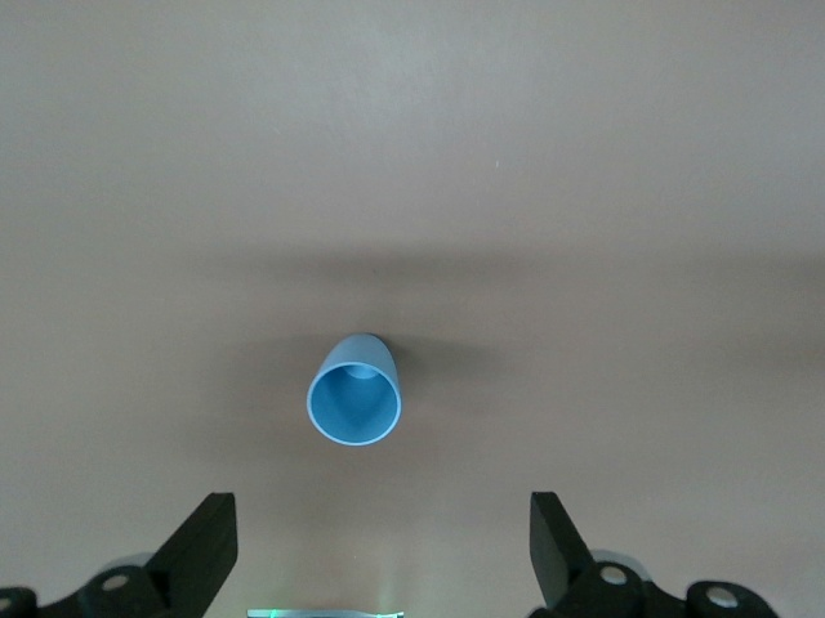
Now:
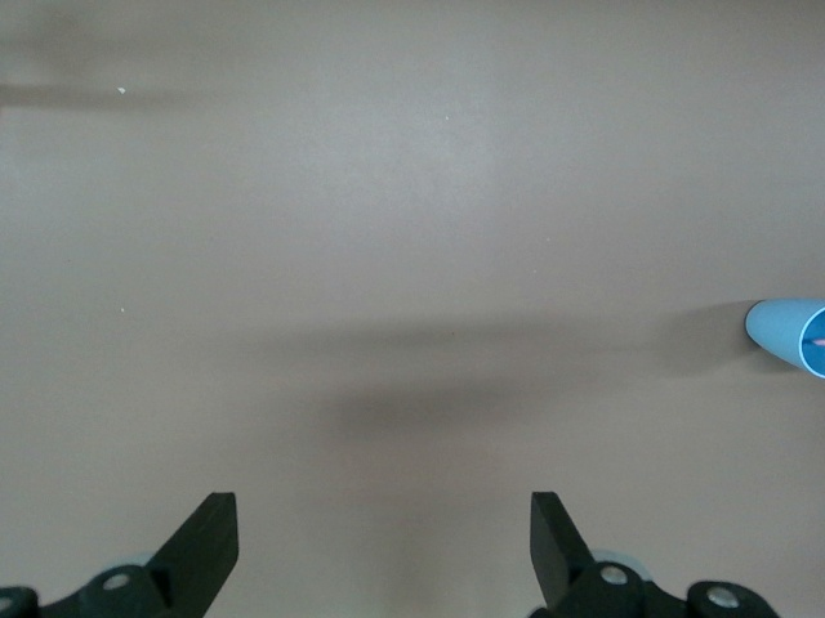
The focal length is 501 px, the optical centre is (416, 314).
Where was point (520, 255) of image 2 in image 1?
[456, 186]
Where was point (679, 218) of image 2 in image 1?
[655, 155]
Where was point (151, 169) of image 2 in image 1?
out of view
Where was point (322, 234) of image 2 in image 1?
[205, 140]
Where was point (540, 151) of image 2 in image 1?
[491, 51]
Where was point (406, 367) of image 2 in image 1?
[312, 315]
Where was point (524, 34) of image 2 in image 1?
out of view
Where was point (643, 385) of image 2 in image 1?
[589, 352]
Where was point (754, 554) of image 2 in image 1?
[684, 533]
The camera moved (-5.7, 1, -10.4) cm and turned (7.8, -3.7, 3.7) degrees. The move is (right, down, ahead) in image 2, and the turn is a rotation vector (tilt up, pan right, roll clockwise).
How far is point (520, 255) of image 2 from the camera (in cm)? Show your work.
In image 1: (456, 186)
Lens distortion: small
Corrected for the turn = (456, 186) rotated by (-7.8, 3.7, -3.7) degrees = (481, 253)
Disparity in x = 481 - 520 = -39 px
Pixels from centre = 481 - 416 = 65 px
Depth = (focal length * move right - pixels from centre * move ahead) / disparity = (501 * (-5.7) - 65 * (-10.4)) / (-39) = (-2855.7 - (-676)) / (-39) = -2179.7 / (-39) = 55.9 cm
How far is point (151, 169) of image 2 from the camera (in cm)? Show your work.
In image 1: out of view, so can't triangulate
Depth: about 55.1 cm
